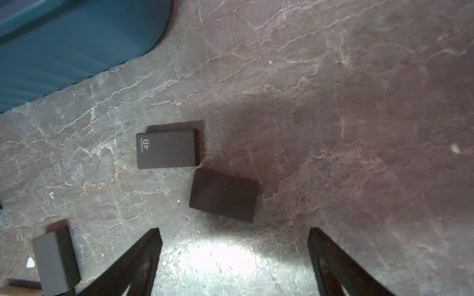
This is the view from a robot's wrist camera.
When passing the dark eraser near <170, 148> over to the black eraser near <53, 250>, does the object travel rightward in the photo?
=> No.
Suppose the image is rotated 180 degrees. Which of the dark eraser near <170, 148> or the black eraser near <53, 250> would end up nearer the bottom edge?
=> The dark eraser.
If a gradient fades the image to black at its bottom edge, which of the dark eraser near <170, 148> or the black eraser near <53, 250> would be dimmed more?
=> The black eraser.
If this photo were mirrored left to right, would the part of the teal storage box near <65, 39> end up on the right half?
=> Yes.
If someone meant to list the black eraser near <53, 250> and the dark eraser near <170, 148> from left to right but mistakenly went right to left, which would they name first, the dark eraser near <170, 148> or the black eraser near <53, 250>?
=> The dark eraser.
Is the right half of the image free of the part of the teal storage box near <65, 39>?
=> Yes.
